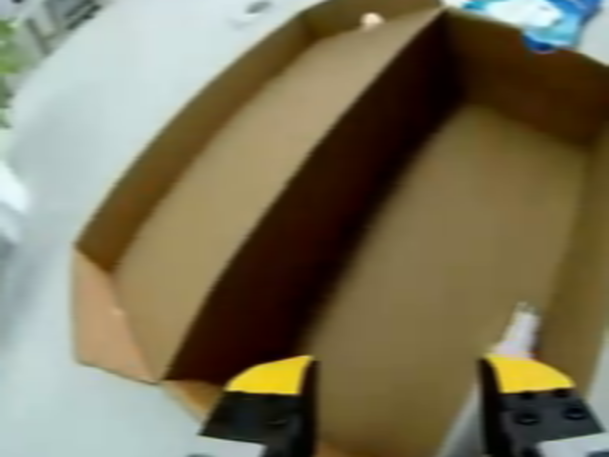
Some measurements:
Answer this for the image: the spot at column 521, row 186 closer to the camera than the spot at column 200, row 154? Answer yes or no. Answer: Yes
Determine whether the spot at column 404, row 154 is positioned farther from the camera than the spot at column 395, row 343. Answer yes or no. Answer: Yes
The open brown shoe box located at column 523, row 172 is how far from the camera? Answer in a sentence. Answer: The open brown shoe box located at column 523, row 172 sits about 219 mm away.
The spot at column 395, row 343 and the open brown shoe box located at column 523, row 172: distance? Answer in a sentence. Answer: It's about 159 mm.
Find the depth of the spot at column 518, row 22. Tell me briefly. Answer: Roughly 251 mm.
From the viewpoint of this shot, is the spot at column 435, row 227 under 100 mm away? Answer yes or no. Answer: No
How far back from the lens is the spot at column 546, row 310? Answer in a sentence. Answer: Its depth is about 175 mm.
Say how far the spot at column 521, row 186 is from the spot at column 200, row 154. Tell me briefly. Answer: Just about 254 mm.
